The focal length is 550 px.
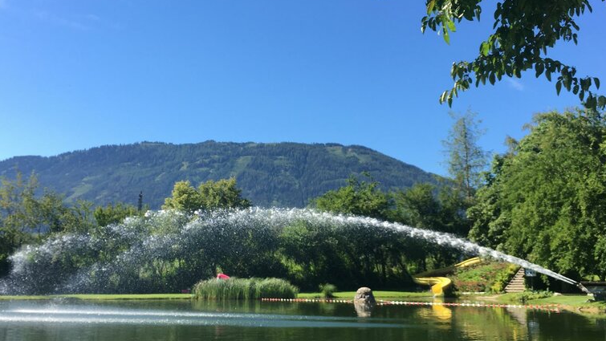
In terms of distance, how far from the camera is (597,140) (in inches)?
1833

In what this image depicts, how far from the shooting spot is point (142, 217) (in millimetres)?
60163

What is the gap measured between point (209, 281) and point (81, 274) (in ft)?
58.0

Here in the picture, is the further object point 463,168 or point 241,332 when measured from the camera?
point 463,168

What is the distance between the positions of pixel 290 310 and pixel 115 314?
9699 mm

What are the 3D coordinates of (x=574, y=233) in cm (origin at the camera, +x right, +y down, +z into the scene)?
(1409, 330, 2795)

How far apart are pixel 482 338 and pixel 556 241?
12.5 meters

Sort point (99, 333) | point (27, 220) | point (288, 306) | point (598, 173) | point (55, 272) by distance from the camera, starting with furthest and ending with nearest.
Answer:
point (27, 220)
point (55, 272)
point (288, 306)
point (598, 173)
point (99, 333)

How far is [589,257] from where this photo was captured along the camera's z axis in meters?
28.1

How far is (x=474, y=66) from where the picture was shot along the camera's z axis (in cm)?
708

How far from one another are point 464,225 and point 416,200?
6.94m

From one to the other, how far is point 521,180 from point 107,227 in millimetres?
41425

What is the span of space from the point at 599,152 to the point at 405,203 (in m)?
31.6

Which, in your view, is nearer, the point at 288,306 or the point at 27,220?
the point at 288,306

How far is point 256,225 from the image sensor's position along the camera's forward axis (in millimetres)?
58468

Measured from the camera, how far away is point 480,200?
6194cm

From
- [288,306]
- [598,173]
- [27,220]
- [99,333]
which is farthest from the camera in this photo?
[27,220]

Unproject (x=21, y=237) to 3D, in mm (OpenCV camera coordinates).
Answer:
(-32573, 7813, 65087)

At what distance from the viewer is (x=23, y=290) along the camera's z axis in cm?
5456

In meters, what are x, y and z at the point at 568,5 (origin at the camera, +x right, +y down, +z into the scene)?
(3.19, -1.99, 6.46)

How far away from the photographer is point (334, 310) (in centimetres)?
3191

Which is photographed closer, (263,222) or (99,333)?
(99,333)

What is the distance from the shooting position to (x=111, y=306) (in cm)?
3504
